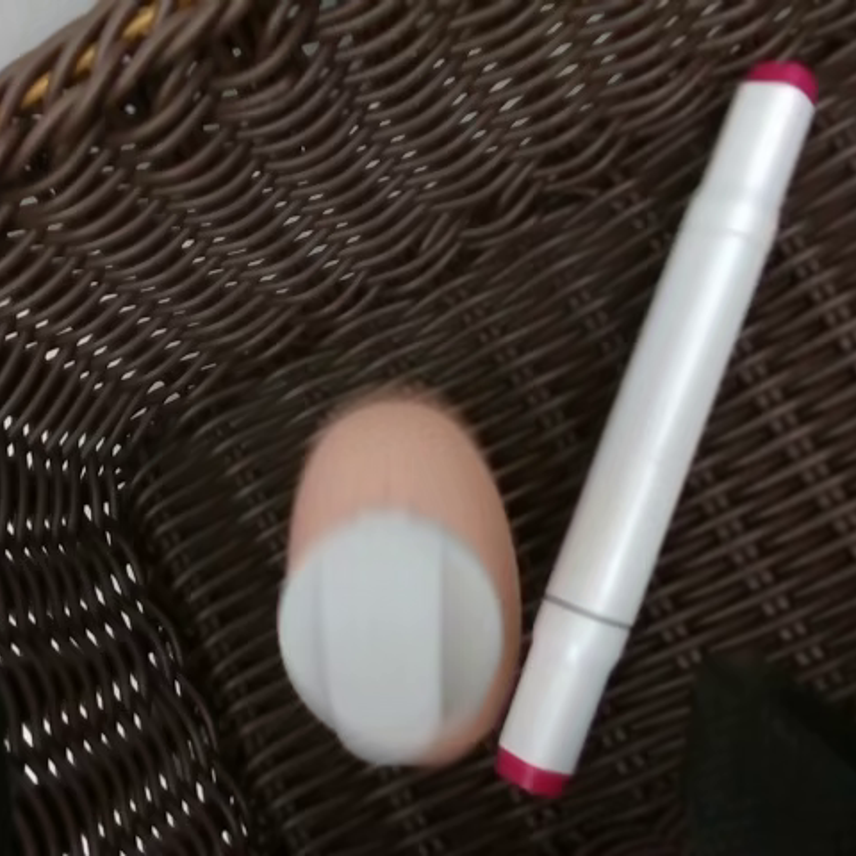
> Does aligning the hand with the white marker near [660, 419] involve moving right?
Yes
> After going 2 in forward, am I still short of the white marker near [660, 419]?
Yes
